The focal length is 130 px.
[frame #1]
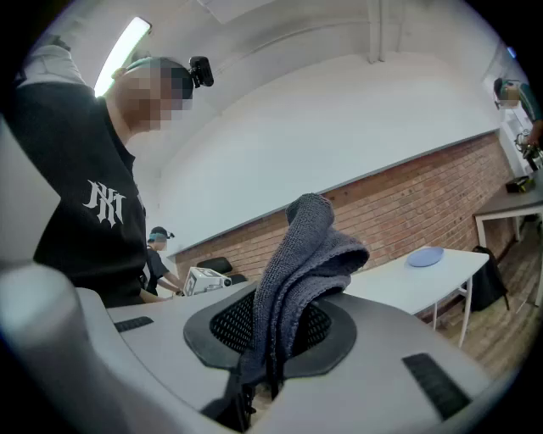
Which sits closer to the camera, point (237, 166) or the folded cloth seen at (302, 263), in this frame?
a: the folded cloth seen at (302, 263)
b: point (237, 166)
a: the folded cloth seen at (302, 263)
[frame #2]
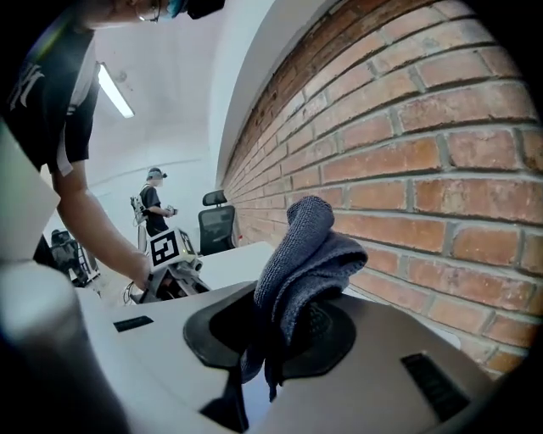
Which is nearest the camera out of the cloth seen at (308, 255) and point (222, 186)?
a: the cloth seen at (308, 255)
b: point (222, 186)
a: the cloth seen at (308, 255)
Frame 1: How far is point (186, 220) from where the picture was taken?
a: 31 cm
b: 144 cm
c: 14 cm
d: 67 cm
b: 144 cm
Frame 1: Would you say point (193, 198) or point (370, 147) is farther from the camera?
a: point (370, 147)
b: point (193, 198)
b: point (193, 198)
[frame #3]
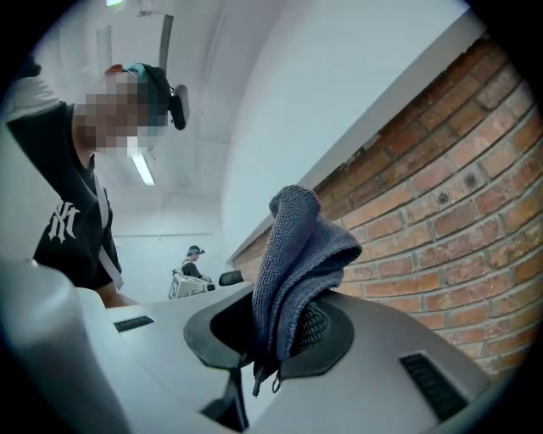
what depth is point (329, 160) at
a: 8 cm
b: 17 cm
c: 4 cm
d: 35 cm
d: 35 cm
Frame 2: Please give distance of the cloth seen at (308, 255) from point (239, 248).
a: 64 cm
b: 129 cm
a: 64 cm
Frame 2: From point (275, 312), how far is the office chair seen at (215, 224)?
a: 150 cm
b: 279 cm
a: 150 cm
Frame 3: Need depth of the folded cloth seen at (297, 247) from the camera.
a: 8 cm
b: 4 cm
a: 8 cm
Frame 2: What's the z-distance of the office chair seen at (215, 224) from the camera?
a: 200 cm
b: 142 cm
b: 142 cm
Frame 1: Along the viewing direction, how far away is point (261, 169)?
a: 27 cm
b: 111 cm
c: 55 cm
b: 111 cm
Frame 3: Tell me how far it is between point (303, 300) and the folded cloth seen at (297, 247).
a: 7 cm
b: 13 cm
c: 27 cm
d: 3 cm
d: 3 cm
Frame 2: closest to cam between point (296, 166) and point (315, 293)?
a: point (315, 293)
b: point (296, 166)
a: point (315, 293)
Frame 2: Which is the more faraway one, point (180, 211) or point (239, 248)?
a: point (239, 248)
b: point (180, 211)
b: point (180, 211)
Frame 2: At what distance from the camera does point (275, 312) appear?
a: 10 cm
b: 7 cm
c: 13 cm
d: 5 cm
b: 7 cm
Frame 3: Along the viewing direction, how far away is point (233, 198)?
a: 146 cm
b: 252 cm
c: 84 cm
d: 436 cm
a: 146 cm
